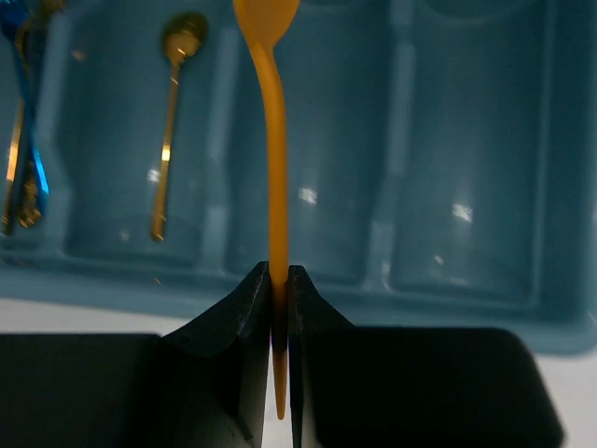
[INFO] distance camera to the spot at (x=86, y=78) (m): 0.266
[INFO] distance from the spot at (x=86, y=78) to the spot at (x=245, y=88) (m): 0.120
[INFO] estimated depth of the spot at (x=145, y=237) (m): 0.281
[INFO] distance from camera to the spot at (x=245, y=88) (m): 0.261
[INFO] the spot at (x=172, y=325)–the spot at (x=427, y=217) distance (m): 0.230
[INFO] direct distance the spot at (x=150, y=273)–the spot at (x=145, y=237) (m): 0.029
